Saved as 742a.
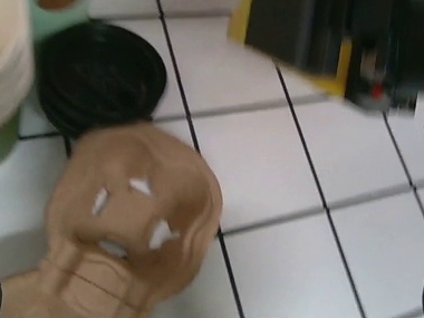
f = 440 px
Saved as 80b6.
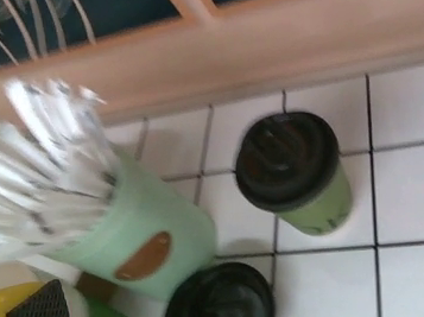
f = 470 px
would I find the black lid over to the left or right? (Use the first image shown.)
left
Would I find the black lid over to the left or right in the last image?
right
